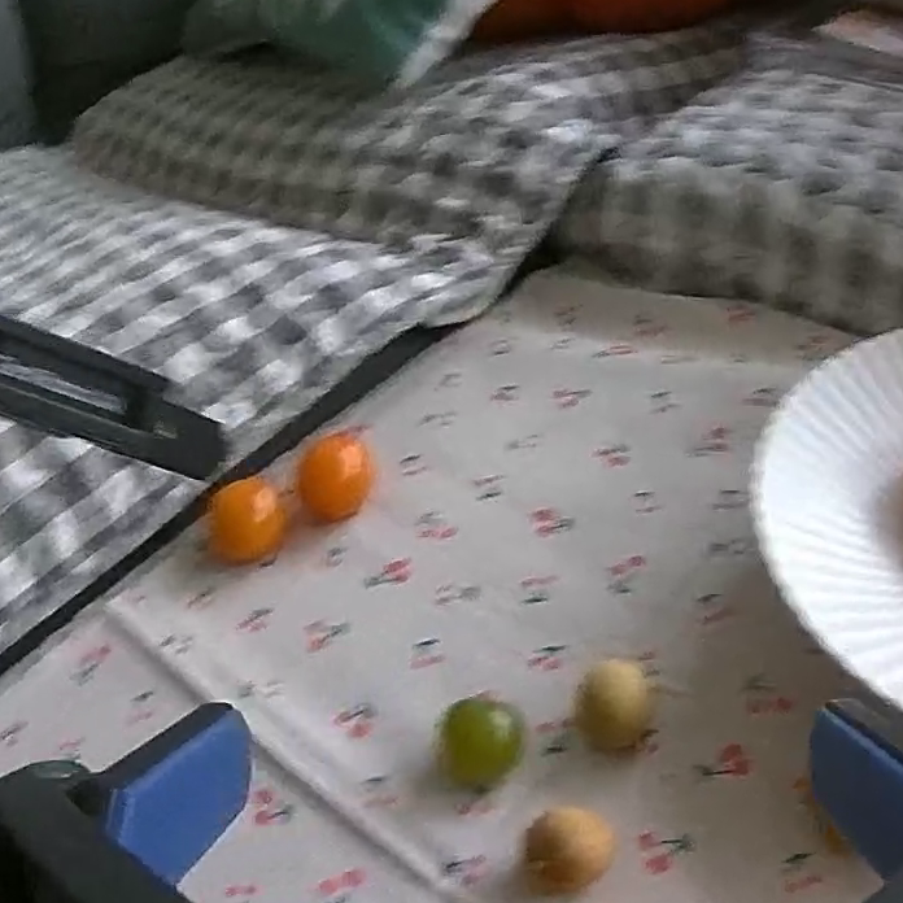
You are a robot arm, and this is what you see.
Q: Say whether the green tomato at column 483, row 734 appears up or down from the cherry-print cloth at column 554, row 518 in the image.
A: Down
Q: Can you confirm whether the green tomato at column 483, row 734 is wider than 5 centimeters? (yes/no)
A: No
